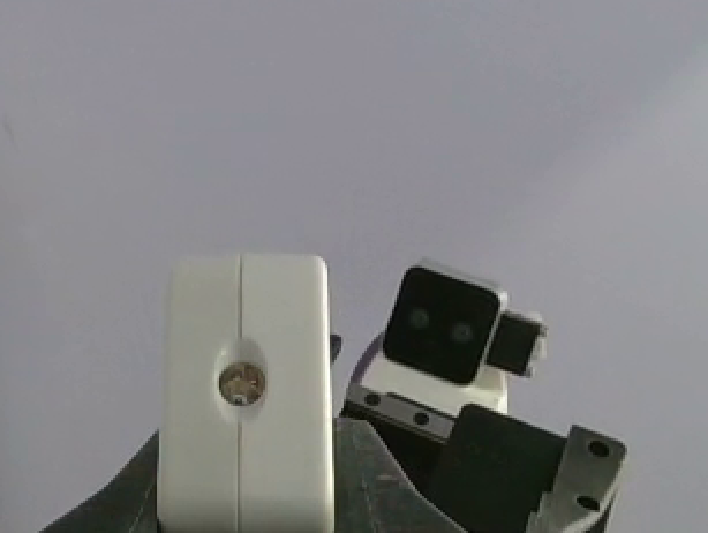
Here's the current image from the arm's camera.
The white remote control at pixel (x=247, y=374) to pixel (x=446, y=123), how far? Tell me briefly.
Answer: It comes to 31.5 inches.
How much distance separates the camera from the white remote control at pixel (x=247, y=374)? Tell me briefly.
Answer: 4.0 inches or so.
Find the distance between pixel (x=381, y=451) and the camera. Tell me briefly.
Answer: About 5.1 inches from the camera.
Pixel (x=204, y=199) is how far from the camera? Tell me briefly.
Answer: Depth: 33.9 inches.
